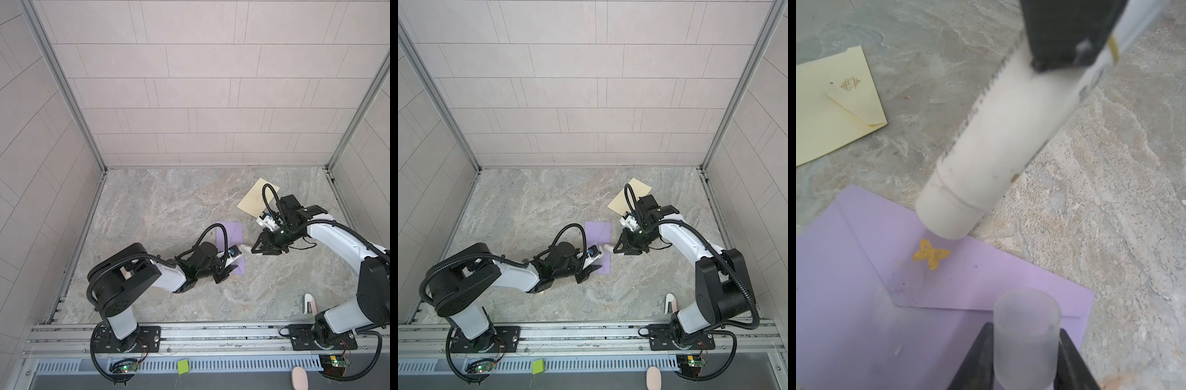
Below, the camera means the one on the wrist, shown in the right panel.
end effector to the small yellow butterfly sticker at [931, 253] axial (centimeters): 6.5
tip-to-white glue stick at [1001, 142] offset (centimeters; count right and up and forward as positive): (-0.5, 7.5, 0.2)
the small yellow butterfly sticker at [931, 253] L/R of the jaws: left
